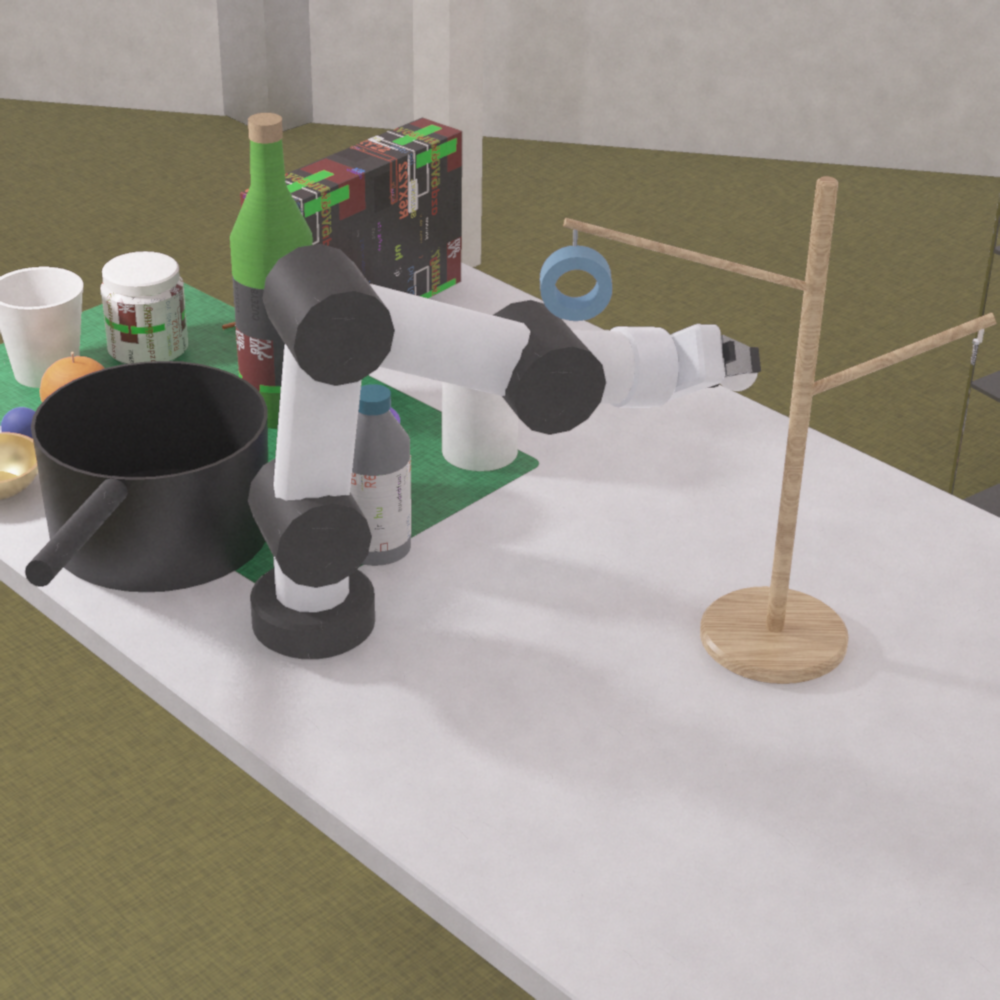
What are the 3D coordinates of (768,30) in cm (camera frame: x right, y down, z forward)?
(63.9, -111.8, 454.9)

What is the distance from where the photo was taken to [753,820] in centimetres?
139.3

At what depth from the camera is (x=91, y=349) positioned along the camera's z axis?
1.974 meters

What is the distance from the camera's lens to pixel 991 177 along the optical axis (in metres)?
4.646

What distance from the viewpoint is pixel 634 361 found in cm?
152.5

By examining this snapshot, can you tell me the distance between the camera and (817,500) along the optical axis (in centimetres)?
175.7

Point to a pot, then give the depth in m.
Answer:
(149, 441), 1.756 m

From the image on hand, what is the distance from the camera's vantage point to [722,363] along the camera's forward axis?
60.16 inches

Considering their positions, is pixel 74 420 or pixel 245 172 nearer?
pixel 74 420

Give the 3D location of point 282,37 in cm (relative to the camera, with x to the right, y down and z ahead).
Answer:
(-53.3, -113.4, 468.3)

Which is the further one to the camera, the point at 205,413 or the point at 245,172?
the point at 245,172

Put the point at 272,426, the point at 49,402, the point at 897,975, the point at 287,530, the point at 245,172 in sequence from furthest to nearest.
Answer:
the point at 245,172, the point at 272,426, the point at 49,402, the point at 287,530, the point at 897,975

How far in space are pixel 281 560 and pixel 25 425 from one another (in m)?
0.421

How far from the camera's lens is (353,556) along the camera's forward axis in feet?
4.947

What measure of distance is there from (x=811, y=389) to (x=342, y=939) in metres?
1.324

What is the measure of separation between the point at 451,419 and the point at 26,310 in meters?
0.432

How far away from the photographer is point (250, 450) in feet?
5.262

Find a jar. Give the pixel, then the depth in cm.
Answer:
[144, 308], 190.2 cm

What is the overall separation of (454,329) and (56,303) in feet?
1.859
